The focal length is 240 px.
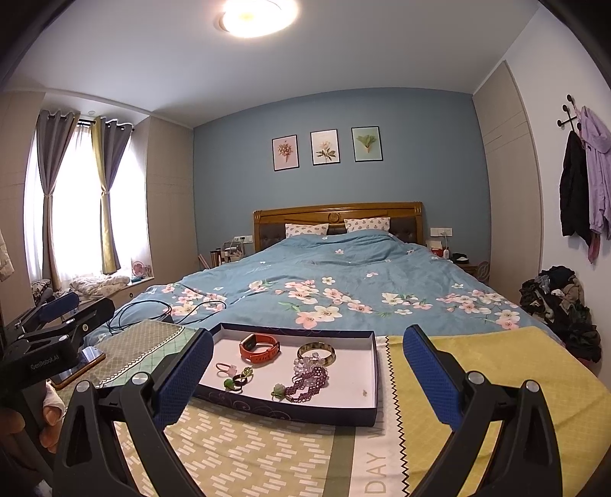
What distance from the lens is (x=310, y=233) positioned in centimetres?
228.8

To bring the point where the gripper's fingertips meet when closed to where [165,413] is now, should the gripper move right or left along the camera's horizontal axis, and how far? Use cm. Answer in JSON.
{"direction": "left", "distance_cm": 5.0}

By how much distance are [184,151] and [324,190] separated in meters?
1.967

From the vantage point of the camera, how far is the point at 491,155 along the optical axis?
1.711 meters

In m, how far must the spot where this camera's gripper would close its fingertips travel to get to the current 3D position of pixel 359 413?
0.155

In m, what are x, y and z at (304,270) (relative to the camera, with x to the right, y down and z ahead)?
(-0.009, 0.029, 1.182)

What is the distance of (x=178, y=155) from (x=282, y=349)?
3.066 meters

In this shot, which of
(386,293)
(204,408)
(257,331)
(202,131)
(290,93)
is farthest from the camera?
(202,131)

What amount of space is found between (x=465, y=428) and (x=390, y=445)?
7.86 inches

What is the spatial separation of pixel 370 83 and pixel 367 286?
2.328 m

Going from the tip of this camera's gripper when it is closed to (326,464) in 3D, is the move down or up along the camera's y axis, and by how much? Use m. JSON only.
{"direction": "down", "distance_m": 0.157}

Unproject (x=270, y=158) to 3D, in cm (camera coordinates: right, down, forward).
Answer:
(-41.6, -122.7, 251.0)

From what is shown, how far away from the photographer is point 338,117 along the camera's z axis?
2.226 meters

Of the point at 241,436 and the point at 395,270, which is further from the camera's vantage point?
the point at 395,270

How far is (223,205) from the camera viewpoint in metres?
2.775

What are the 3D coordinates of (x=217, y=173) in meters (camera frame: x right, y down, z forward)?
(-1.154, -1.175, 2.721)

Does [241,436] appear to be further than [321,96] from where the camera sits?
No

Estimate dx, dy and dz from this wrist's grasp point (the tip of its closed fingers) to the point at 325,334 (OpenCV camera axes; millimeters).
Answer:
(32, 86, 273)

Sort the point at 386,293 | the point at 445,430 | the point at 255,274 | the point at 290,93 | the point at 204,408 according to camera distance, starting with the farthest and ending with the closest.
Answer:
1. the point at 290,93
2. the point at 255,274
3. the point at 386,293
4. the point at 204,408
5. the point at 445,430

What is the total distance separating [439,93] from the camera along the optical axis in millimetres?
1841

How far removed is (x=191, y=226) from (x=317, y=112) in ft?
7.039

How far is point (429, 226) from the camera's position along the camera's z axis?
220.8 cm

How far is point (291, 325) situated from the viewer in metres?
0.627

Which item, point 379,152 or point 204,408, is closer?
point 204,408

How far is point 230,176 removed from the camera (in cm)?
268.1

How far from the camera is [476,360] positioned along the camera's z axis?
11.00 inches

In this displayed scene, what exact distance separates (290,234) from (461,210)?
6.142 feet
